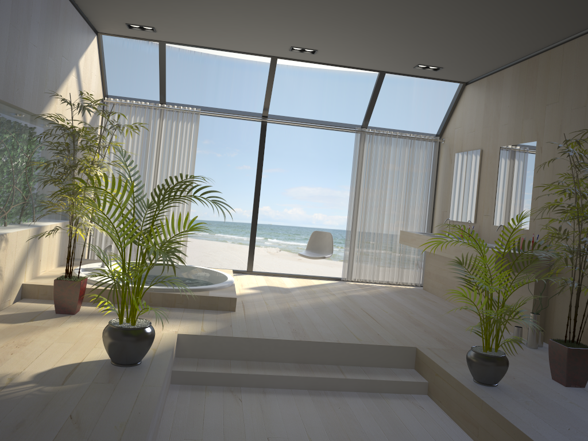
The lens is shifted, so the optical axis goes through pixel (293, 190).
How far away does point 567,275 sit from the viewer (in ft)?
14.2

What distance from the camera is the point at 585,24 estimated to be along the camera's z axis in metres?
4.27

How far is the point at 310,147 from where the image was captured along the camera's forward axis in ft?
56.4

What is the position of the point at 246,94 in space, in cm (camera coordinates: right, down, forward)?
(-161, -320, 1702)

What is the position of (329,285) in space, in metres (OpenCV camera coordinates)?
(0.45, 1.22, 6.53)

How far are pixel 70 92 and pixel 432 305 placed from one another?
4.51 meters

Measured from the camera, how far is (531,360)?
390 cm

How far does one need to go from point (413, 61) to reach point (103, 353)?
4453mm

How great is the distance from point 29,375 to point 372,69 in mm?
5007

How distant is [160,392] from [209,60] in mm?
15210

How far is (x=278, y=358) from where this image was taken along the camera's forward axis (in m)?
3.81

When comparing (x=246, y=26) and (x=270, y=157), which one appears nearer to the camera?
(x=246, y=26)

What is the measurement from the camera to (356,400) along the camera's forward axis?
136 inches

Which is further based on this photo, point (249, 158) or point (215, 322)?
point (249, 158)

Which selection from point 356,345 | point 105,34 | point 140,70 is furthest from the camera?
point 140,70

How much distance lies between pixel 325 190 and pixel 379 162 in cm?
1024

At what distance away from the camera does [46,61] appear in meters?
4.36

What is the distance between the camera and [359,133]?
6858 millimetres

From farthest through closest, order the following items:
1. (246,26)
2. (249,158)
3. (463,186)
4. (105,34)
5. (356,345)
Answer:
(249,158) > (463,186) > (105,34) > (246,26) > (356,345)

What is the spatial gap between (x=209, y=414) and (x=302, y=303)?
89.5 inches

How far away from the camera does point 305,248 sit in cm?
1713

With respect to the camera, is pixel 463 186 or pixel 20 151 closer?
pixel 20 151

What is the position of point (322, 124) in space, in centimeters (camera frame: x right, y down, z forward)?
(39, -89, 690)
